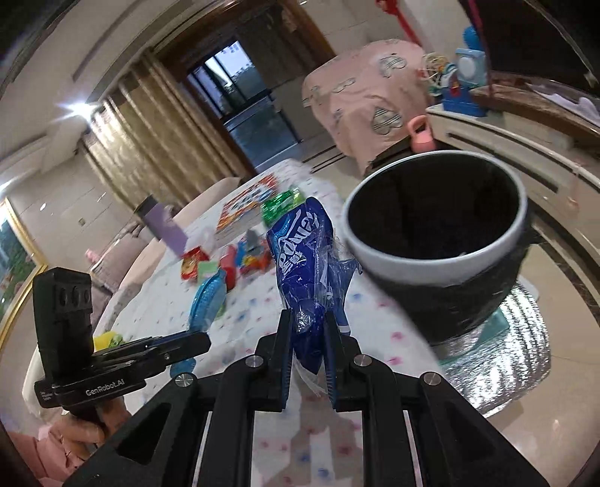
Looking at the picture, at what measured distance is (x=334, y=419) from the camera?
130 millimetres

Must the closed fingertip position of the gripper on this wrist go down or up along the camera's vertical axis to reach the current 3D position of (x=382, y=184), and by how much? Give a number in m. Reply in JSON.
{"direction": "up", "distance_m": 0.128}

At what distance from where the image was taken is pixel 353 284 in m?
0.21

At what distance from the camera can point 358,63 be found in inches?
42.10

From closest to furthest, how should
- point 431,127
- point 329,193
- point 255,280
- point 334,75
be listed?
point 255,280, point 329,193, point 431,127, point 334,75

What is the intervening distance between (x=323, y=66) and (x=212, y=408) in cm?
200.4

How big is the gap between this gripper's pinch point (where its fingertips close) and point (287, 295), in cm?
1.8

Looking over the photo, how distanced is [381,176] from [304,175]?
283 mm

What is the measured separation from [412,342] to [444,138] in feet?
4.19

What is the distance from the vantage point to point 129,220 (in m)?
2.42

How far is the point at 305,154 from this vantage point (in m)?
2.65

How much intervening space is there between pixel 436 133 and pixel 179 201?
2.54 metres

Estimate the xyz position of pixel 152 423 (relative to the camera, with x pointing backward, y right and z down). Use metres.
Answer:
(-0.046, -0.047, 0.052)

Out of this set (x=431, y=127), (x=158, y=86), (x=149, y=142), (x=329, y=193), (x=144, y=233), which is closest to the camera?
(x=329, y=193)

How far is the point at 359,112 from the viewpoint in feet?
3.72

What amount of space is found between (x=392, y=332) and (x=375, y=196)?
176mm

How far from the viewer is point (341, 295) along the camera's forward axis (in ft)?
0.43

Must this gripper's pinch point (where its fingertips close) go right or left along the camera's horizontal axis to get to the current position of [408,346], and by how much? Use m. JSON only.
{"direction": "right", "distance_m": 0.073}

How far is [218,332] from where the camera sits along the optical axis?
0.26 m

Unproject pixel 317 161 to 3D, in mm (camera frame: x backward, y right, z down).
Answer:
(-2218, 135, -973)

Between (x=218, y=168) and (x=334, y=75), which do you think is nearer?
(x=334, y=75)

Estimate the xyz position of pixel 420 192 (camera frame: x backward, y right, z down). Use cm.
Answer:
(-27.1, 15.6, -8.5)

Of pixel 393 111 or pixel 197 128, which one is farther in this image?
pixel 197 128

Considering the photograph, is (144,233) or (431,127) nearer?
(431,127)

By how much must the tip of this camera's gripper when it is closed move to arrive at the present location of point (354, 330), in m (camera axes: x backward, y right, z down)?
(-0.044, 0.039, 0.022)

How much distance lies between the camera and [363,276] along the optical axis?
20.8cm

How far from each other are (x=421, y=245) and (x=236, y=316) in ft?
0.90
